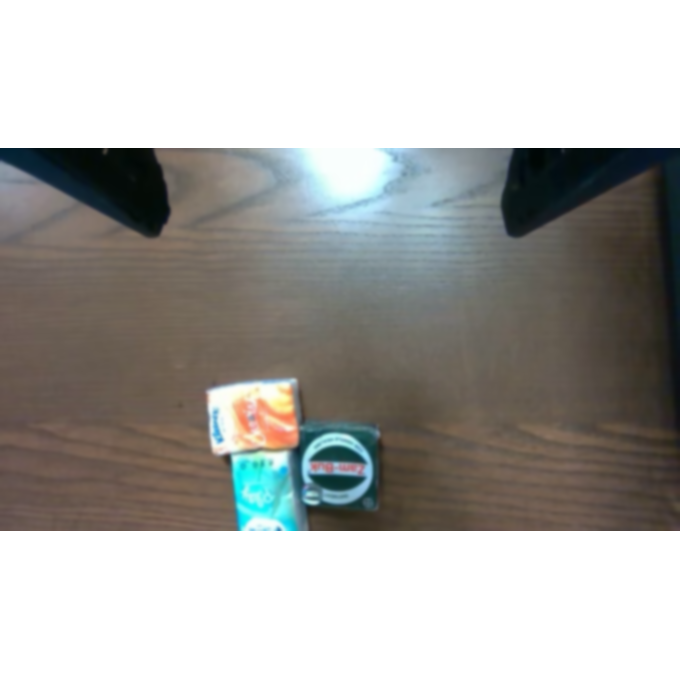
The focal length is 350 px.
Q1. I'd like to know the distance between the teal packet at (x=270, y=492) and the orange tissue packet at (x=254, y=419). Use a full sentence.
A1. In the real scene, the teal packet at (x=270, y=492) and the orange tissue packet at (x=254, y=419) are separated by 0.058 m, point to point.

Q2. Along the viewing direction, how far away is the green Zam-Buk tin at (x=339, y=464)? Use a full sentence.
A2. In camera coordinates, the green Zam-Buk tin at (x=339, y=464) has a depth of 0.270 m.

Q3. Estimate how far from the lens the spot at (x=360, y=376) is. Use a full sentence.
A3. Along the camera's viewing axis, the spot at (x=360, y=376) is 0.294 m out.

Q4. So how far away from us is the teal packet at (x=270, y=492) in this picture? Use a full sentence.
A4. Looking through the camera, the teal packet at (x=270, y=492) is about 0.267 m away.

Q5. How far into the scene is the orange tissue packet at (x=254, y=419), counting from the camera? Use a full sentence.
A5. Looking through the camera, the orange tissue packet at (x=254, y=419) is about 0.272 m away.

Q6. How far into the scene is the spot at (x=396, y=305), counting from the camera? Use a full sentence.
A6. Seen from the camera, the spot at (x=396, y=305) lies at a depth of 0.292 m.

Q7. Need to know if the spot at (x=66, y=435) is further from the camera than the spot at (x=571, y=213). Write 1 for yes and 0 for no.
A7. 1

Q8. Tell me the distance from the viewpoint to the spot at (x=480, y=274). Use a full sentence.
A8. Relative to the camera, the spot at (x=480, y=274) sits at a depth of 0.284 m.

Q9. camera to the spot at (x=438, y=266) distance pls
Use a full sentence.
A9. Measured from the camera, the spot at (x=438, y=266) is 0.289 m away.

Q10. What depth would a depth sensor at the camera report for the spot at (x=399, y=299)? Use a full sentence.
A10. In camera coordinates, the spot at (x=399, y=299) has a depth of 0.292 m.

